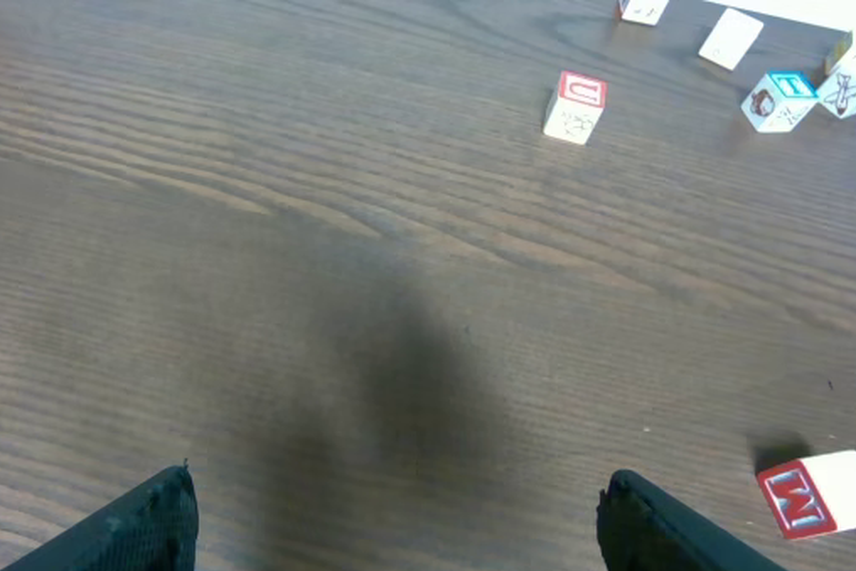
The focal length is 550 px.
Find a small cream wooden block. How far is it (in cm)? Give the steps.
Position in the image: (577, 103)
Opposite edges: (566, 141), (585, 76)
Size in pixels = √((585 − 566)² + (141 − 76)²) = 68 px
Actual size ≈ 4.2 cm
Distance from the camera = focal length × actual size ÷ size in pixels = 550 × 4.2 ÷ 68 = 34.0 cm
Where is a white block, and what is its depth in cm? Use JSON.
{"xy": [821, 489], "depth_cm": 22.7}
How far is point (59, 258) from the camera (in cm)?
27.2
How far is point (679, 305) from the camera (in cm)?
30.6
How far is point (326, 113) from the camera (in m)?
0.350
